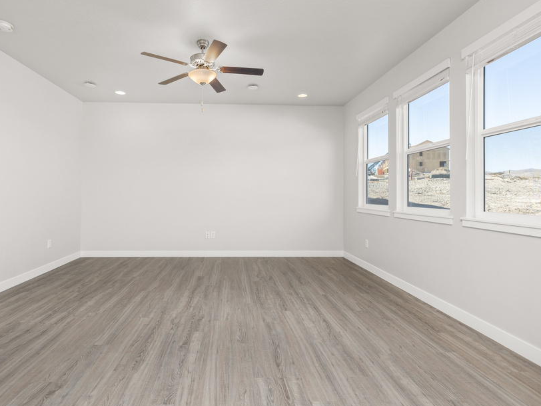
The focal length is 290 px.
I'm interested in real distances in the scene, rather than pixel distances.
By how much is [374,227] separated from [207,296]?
8.31ft

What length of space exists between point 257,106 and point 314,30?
8.12ft

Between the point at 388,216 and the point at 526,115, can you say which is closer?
the point at 526,115

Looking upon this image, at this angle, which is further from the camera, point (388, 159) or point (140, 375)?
point (388, 159)

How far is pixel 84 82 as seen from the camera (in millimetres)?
3930

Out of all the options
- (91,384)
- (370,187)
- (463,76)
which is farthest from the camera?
(370,187)

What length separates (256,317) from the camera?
2.64 metres

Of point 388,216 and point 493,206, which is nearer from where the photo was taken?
point 493,206

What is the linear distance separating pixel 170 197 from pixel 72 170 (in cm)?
163

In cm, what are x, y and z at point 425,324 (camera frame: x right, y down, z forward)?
(132, 103, 259)

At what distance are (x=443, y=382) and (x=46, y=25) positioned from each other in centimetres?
426

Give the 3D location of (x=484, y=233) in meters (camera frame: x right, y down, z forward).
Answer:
(1.72, 0.24, 2.45)

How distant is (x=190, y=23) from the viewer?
2577 mm

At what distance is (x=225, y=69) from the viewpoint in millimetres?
2787

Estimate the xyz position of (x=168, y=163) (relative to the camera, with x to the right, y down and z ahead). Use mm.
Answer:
(-1858, -730, 5032)

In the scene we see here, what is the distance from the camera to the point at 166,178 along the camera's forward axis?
5039 millimetres

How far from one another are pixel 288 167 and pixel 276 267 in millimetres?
1835

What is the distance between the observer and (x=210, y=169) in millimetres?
5118

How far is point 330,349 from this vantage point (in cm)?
213

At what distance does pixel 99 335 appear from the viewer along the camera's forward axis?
86.1 inches

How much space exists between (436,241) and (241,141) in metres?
3.43

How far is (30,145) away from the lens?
11.6 ft

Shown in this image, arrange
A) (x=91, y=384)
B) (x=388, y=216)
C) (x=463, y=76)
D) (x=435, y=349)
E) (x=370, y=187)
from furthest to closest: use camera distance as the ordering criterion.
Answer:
1. (x=370, y=187)
2. (x=388, y=216)
3. (x=463, y=76)
4. (x=435, y=349)
5. (x=91, y=384)
